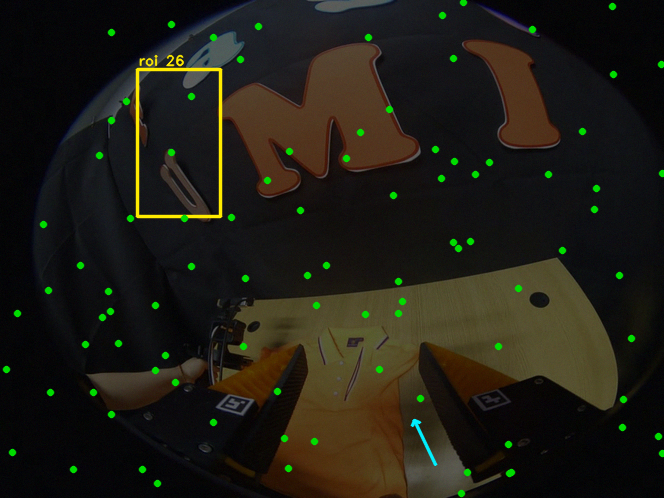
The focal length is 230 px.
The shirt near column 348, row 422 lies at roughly 30.4 cm from the camera.
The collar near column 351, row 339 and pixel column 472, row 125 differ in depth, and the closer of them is pixel column 472, row 125.
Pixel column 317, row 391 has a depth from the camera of 40.1 cm.
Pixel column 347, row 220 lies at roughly 50.0 cm from the camera.
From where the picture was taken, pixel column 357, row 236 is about 52.4 cm away.
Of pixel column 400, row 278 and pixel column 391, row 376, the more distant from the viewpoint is pixel column 400, row 278.
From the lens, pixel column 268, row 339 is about 61.2 cm away.
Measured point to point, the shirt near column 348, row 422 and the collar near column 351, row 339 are 24.2 cm apart.
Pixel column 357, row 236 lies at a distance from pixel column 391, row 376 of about 37.0 cm.
